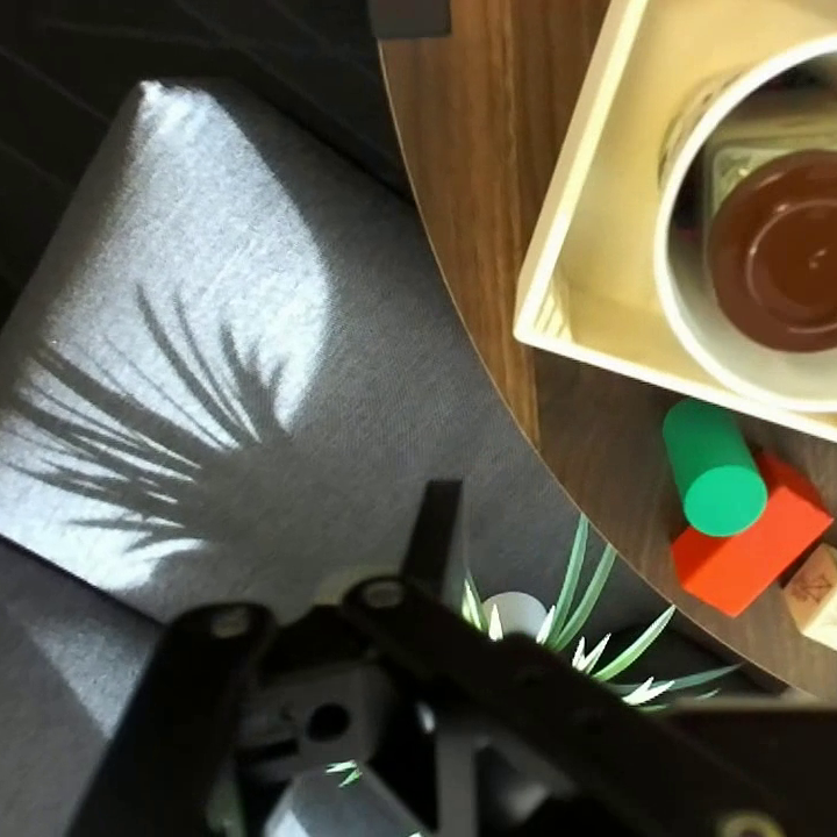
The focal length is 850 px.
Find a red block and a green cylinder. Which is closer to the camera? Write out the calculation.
Red block: at (736, 565), depth ≈ 33.8 cm
Green cylinder: at (720, 486), depth ≈ 29.0 cm
Compare the depths: 29.0 < 33.8
Closer to the camera: green cylinder
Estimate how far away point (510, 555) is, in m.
1.133
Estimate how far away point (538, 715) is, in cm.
8.5
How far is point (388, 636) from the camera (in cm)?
10.7
